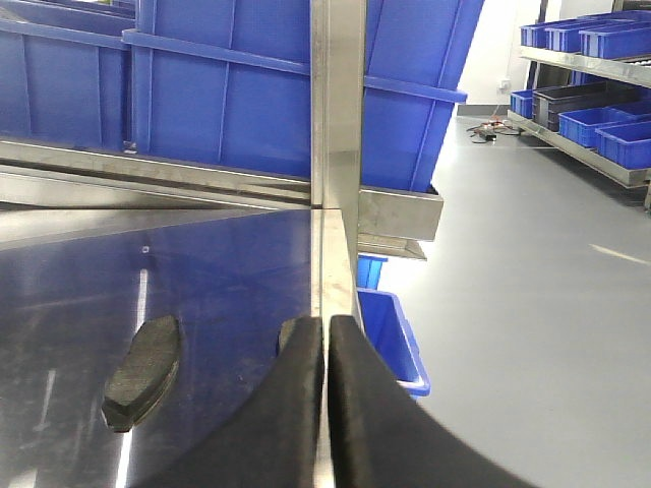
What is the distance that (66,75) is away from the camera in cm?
69.2

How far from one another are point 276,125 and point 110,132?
0.799ft

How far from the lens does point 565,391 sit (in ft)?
4.835

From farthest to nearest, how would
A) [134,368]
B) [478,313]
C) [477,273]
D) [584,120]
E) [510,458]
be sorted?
[584,120]
[477,273]
[478,313]
[510,458]
[134,368]

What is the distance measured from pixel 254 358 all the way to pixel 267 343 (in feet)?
0.063

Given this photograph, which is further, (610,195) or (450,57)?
(610,195)

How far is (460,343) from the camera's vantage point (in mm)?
1674

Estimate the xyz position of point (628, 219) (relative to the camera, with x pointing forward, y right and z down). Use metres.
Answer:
(2.586, 1.554, -0.047)

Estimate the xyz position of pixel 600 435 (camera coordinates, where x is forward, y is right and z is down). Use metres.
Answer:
(1.327, 0.726, 0.546)

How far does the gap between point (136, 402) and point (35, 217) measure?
407 millimetres

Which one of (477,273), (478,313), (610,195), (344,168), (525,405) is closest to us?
(344,168)

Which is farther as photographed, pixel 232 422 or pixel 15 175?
pixel 15 175

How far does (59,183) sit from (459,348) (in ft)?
4.433

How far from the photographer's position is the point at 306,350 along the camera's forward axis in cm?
10.5

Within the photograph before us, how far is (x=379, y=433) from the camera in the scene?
0.071 m

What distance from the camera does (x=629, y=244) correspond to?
7.658 feet

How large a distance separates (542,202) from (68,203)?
104.13 inches

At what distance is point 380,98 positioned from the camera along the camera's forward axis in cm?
68.1

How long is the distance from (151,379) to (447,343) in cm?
147.3

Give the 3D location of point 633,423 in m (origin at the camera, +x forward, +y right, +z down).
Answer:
(1.364, 0.835, 0.529)

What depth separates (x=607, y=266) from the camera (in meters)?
2.152

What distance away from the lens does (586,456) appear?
1.263 m

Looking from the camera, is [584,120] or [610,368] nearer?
[610,368]
